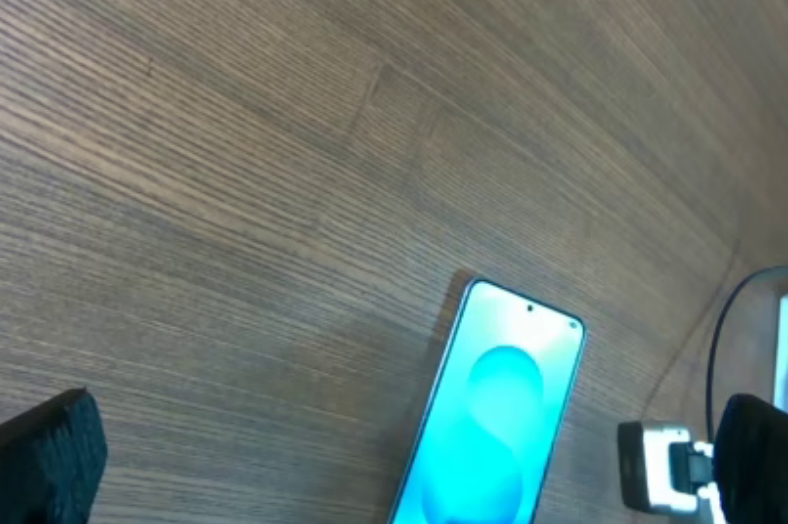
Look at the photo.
The phone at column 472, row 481 is positioned to the gripper's right.
Ignoring sideways offset, the phone is ahead of the fingertips along the gripper's axis by 14.7 cm.
For the jaws to point directly at the phone, the camera frame direction is down.
